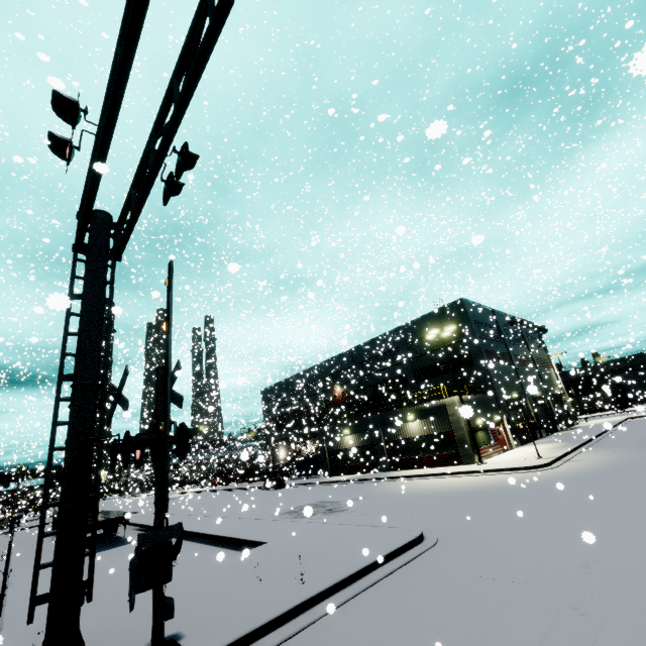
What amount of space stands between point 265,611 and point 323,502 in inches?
586

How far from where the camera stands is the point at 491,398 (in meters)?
29.6

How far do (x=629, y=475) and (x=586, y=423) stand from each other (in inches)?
1505

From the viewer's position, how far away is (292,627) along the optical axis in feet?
20.4

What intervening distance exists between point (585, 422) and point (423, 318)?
30448 mm

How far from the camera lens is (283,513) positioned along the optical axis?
19109mm

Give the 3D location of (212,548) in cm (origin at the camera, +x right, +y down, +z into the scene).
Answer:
(-502, 1025, 1467)

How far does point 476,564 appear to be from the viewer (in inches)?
301

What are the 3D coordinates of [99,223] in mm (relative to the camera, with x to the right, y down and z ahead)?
(-5351, -2380, 7730)

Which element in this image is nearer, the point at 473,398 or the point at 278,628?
the point at 278,628

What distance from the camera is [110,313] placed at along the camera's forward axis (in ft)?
25.2

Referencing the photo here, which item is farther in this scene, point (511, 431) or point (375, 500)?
point (511, 431)

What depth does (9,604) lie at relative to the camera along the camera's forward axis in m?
10.6

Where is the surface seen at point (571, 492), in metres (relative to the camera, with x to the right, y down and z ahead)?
(9.53, 6.48, 12.38)

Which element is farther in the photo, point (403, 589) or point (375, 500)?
point (375, 500)

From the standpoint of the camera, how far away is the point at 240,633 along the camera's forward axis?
5.87m

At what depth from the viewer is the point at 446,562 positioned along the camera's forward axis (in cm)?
806

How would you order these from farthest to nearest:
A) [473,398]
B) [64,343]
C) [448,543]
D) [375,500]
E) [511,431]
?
1. [511,431]
2. [473,398]
3. [375,500]
4. [448,543]
5. [64,343]

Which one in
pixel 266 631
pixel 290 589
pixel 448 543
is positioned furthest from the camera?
pixel 448 543

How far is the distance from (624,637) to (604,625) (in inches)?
14.0

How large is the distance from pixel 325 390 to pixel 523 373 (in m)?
25.6

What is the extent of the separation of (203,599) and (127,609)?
2.03 metres

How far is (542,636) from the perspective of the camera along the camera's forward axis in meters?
4.82
